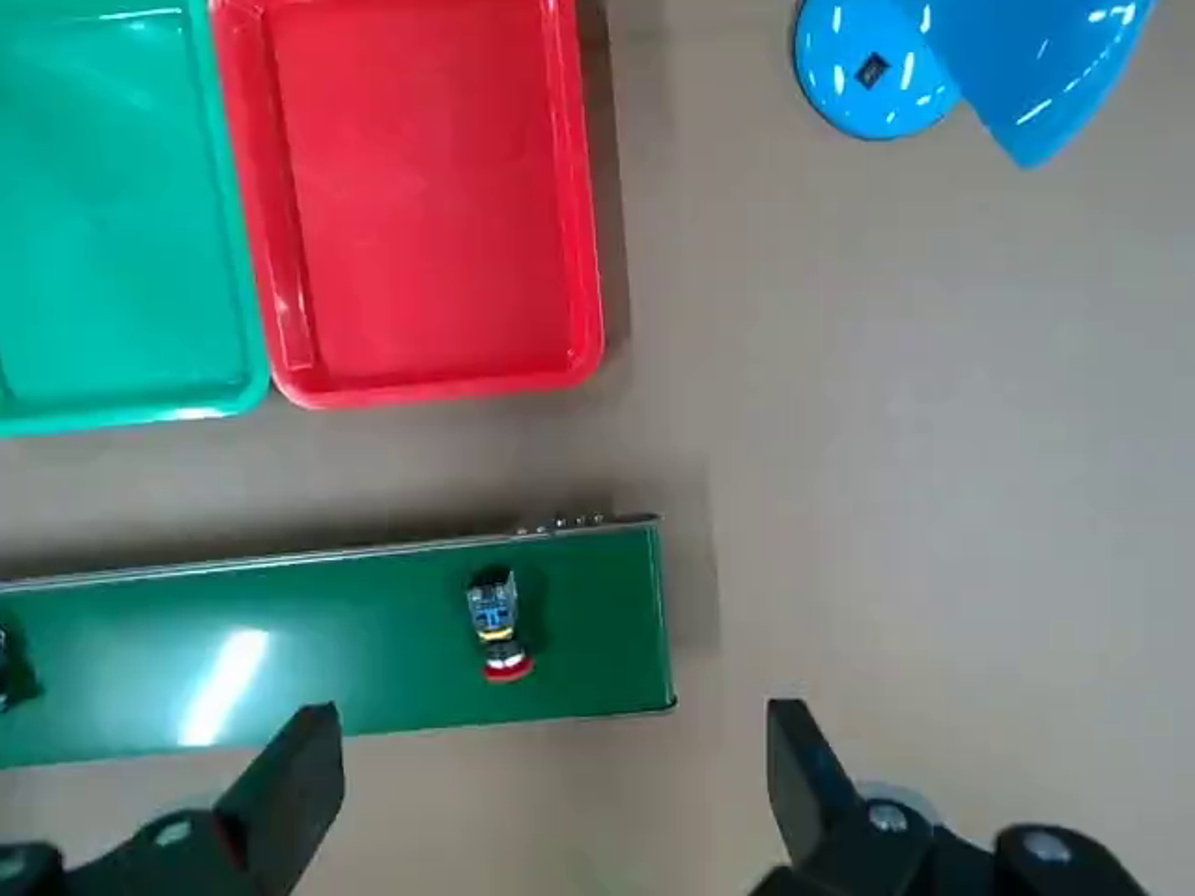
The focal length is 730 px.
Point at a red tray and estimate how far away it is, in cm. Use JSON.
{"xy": [413, 159], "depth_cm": 56.1}
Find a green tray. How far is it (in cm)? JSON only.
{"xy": [152, 661], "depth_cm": 57.0}
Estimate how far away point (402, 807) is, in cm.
66.8
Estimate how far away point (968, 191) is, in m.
0.566
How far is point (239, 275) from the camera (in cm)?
55.7
